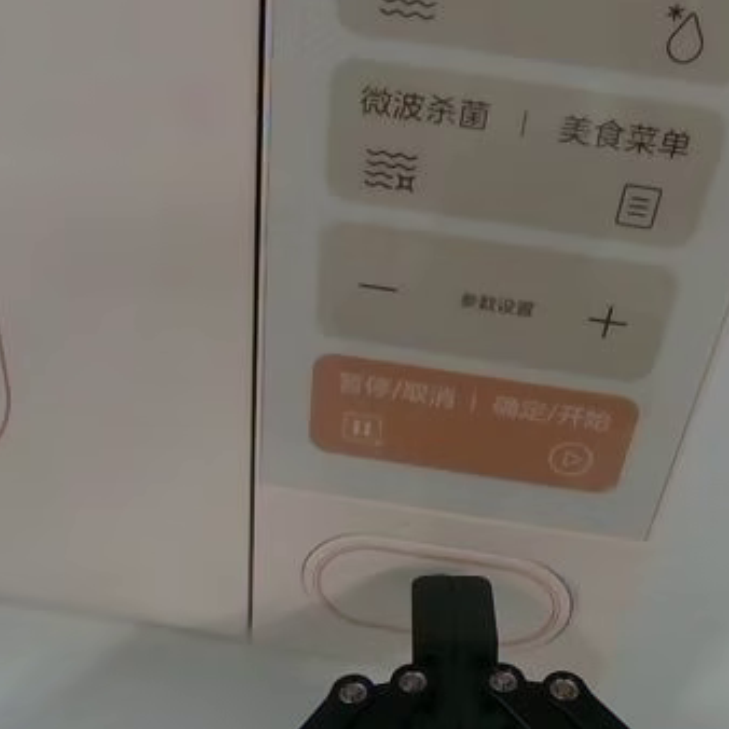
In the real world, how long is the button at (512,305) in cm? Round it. Approximately 6 centimetres.
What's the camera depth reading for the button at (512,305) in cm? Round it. About 14 centimetres.
